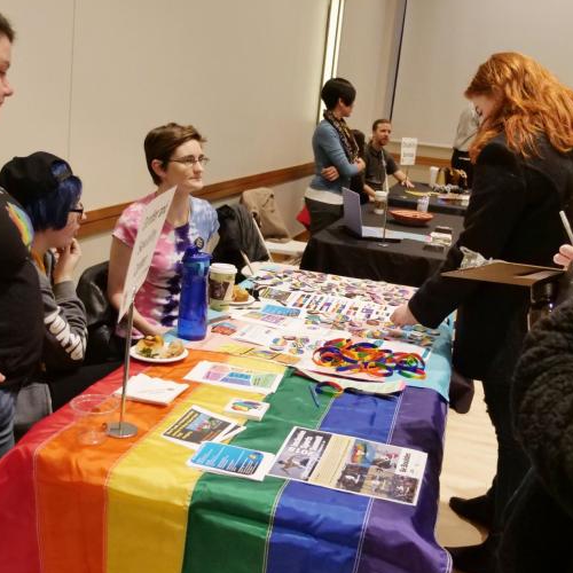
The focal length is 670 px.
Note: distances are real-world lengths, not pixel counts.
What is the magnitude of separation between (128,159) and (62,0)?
0.78 metres

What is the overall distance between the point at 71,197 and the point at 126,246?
493 millimetres

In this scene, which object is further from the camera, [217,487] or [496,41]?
[496,41]

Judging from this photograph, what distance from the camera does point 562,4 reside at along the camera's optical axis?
8.27 meters

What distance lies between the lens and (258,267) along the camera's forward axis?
260 cm

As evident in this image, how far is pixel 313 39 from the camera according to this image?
5951 mm

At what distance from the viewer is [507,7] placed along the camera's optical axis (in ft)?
27.6

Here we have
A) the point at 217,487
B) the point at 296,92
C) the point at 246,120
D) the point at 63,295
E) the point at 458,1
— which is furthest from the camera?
the point at 458,1

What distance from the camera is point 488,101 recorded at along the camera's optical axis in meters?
1.80

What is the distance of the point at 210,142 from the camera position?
4140 millimetres

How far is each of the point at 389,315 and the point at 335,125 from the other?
2.91 meters

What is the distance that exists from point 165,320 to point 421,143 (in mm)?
7466

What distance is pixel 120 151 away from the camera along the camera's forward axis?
3056 millimetres

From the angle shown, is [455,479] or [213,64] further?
[213,64]

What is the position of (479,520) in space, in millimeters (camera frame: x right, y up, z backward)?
(690, -837, -2404)

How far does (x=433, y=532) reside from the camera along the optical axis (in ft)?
3.63

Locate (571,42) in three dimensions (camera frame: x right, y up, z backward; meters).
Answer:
(3.56, 3.05, -8.34)

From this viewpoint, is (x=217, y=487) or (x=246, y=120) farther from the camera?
(x=246, y=120)

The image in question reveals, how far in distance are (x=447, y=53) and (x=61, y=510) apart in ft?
28.4

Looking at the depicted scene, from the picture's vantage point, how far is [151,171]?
2.35 metres

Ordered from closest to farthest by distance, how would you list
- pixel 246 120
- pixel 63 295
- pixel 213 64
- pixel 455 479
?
pixel 63 295, pixel 455 479, pixel 213 64, pixel 246 120

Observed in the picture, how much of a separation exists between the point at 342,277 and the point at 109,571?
5.19 feet

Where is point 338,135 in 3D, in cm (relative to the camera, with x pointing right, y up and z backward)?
(37, 106, -473)
